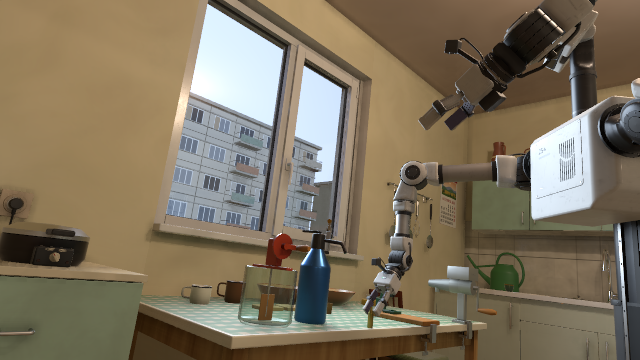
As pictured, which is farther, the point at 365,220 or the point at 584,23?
the point at 365,220

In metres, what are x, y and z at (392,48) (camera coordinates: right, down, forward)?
(0.533, -0.967, 2.844)

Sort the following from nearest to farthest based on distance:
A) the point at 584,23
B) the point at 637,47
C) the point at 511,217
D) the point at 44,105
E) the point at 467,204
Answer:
1. the point at 584,23
2. the point at 44,105
3. the point at 637,47
4. the point at 511,217
5. the point at 467,204

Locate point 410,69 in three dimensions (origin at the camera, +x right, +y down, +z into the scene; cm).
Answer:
(72.5, -88.6, 310.1)

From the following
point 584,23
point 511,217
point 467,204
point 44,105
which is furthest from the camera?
point 467,204

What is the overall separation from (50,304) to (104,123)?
796 millimetres

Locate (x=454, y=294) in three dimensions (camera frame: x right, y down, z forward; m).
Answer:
(1.017, 0.866, 2.924)

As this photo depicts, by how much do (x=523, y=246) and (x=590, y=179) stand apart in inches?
102.03

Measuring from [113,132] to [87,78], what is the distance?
0.210 meters

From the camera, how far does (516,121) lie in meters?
3.490

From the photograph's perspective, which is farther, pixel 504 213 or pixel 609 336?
pixel 504 213

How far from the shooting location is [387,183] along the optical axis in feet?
8.981

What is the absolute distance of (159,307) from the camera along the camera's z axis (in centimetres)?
115.9

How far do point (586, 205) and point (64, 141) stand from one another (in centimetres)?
159.4

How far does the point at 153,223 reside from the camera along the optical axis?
5.084ft

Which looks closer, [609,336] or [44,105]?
[44,105]

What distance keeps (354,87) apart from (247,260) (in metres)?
1.428

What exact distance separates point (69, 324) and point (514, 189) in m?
3.075

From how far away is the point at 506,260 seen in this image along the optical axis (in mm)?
3271

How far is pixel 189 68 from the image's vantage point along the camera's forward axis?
5.936ft

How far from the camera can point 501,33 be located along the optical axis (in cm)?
254.1

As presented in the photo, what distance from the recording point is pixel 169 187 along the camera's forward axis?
66.75 inches

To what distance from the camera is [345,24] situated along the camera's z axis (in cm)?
254.3
